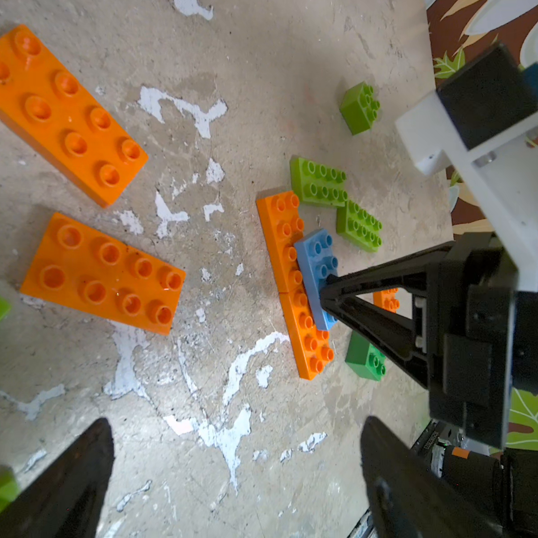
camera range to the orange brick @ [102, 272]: 13 cm
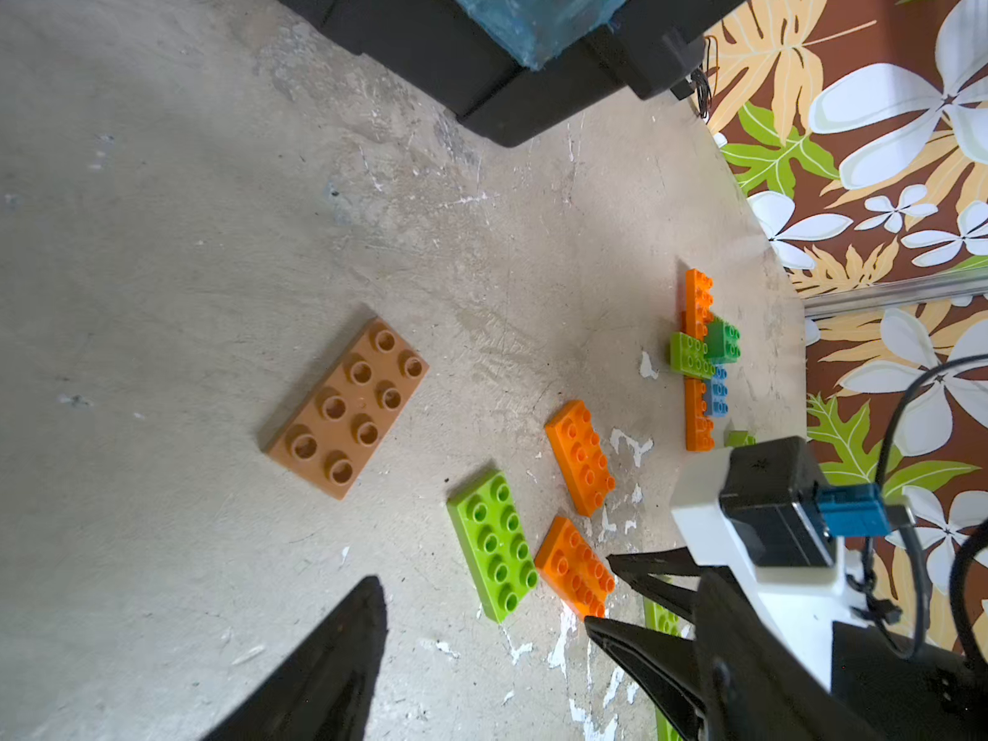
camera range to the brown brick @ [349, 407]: 16 cm
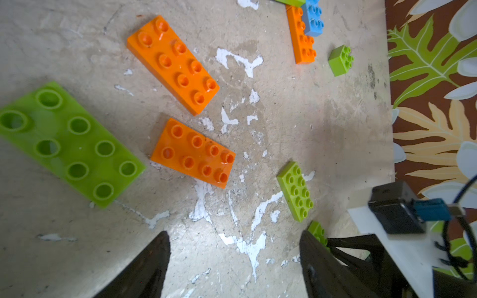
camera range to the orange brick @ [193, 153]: 13 cm
